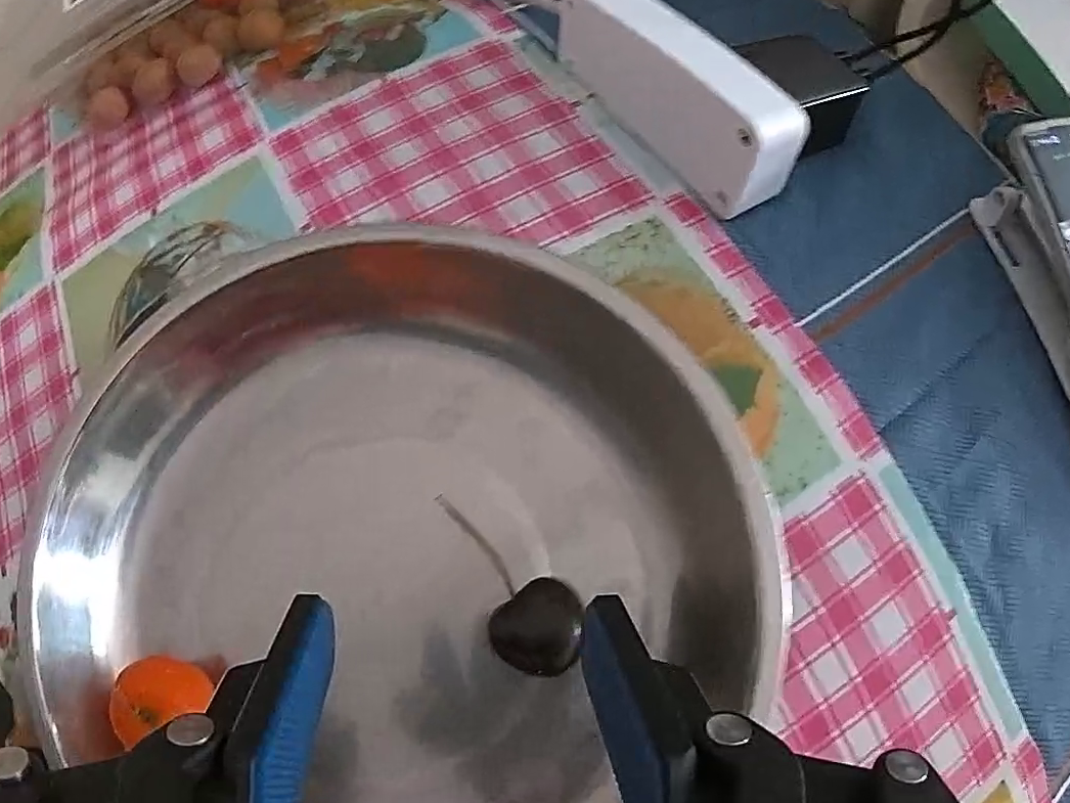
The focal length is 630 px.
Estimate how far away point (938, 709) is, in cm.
14.8
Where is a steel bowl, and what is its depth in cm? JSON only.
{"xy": [211, 403], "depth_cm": 21.5}
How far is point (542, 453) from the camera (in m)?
0.197
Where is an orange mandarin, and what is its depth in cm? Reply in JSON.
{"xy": [160, 695], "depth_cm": 16.5}
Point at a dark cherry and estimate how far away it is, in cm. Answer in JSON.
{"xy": [538, 638], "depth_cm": 16.1}
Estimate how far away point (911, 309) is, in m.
0.194
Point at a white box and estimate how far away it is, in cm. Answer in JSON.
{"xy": [681, 91], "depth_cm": 19.4}
